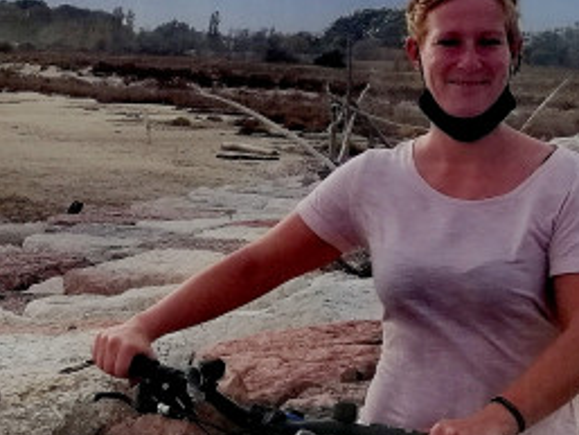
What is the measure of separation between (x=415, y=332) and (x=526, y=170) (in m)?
0.23

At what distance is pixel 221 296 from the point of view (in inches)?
76.9

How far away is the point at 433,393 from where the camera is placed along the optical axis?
1.92 meters

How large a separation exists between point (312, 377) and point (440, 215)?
2887mm

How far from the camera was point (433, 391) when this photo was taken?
6.31 ft

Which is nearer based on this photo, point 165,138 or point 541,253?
point 541,253

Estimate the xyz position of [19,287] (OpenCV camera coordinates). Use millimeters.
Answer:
(-1491, 389, 8708)

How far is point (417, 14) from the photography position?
1877 millimetres

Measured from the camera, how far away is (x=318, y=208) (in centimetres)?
197

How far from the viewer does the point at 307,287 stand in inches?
273

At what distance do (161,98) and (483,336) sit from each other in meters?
28.0

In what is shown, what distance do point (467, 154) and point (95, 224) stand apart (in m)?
9.97

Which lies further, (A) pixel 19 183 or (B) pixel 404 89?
(B) pixel 404 89

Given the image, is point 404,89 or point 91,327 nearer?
point 91,327

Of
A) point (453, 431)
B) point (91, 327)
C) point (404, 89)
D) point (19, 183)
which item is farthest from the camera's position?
point (404, 89)

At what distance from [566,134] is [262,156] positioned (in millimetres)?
7690

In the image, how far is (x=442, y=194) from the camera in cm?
189

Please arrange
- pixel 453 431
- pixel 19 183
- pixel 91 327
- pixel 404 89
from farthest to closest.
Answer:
pixel 404 89 → pixel 19 183 → pixel 91 327 → pixel 453 431

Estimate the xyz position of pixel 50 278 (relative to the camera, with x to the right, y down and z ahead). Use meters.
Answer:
(-1.34, 0.34, 8.89)

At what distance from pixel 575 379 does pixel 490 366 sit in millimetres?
139

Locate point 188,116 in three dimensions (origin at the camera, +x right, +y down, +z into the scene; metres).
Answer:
(-1.64, -1.64, 25.74)

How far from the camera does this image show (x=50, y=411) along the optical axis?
15.4 feet

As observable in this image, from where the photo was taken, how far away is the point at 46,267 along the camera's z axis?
29.9ft
